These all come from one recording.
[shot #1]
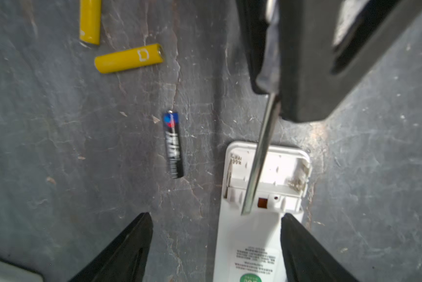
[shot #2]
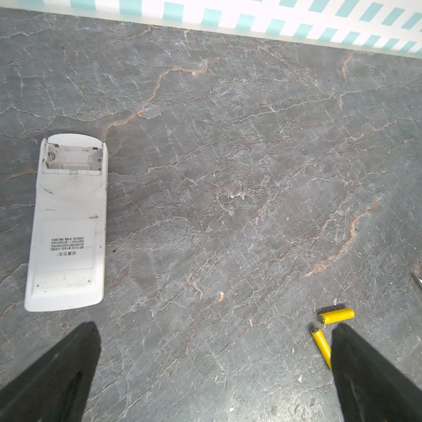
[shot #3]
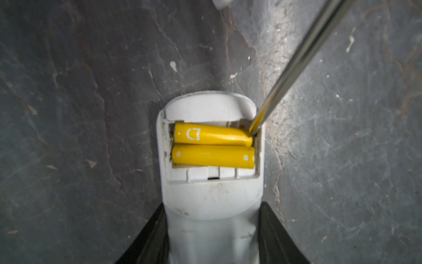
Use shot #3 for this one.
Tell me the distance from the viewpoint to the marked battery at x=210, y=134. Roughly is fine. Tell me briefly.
Somewhere near 0.07 metres.
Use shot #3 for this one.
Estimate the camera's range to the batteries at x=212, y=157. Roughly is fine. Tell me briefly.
It's roughly 0.07 metres from the lens.
